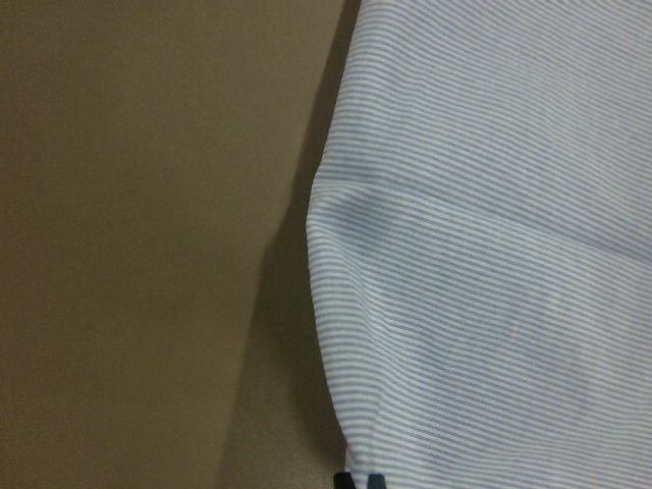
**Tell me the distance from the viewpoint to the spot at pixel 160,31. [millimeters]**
181 millimeters.

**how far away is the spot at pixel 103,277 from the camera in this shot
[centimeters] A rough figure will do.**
18 centimeters.

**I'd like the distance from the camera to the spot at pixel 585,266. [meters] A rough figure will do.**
0.21 meters.

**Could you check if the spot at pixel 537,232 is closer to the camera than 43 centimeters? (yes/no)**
Yes.

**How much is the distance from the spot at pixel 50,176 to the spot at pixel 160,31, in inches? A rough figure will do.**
3 inches.

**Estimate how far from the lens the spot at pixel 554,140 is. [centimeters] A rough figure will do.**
20 centimeters.

